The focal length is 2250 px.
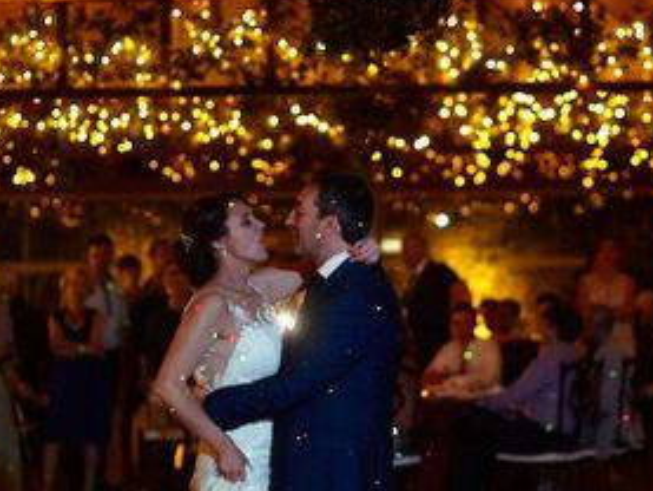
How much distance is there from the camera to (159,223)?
2473 centimetres

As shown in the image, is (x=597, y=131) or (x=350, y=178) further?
(x=597, y=131)

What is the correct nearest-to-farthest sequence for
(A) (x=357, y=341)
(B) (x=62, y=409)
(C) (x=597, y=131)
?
(A) (x=357, y=341)
(B) (x=62, y=409)
(C) (x=597, y=131)

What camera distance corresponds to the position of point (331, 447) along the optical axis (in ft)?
18.4

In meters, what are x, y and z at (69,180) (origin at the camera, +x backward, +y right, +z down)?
(-20.25, -2.30, -0.58)

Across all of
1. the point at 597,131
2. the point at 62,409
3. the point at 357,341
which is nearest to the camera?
the point at 357,341

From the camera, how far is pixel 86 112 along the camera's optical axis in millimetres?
18804

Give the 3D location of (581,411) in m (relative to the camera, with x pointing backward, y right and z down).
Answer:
(-12.38, 1.40, 0.91)

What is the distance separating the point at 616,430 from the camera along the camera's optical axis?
12.9 m

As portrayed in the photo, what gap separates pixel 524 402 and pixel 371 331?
22.2 feet

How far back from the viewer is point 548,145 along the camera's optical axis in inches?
813

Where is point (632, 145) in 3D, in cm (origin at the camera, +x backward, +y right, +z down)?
(-2123, 290, -95)

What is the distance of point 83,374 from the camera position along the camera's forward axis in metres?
13.5

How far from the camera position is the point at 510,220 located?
81.8ft

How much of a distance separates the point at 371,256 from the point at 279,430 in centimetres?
50

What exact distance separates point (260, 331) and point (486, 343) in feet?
23.6

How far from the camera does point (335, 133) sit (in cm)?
1913

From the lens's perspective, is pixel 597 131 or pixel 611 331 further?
pixel 597 131

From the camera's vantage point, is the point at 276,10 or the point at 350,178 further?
the point at 276,10

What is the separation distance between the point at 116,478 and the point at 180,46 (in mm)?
2897

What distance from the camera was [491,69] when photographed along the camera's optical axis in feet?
50.0

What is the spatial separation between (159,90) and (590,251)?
35.9ft

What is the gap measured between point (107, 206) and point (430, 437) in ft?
40.9
